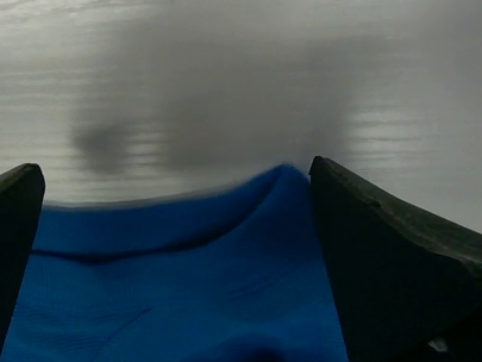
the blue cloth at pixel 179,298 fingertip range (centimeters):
5.9
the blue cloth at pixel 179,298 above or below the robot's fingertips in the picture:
below
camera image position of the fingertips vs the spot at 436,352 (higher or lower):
higher
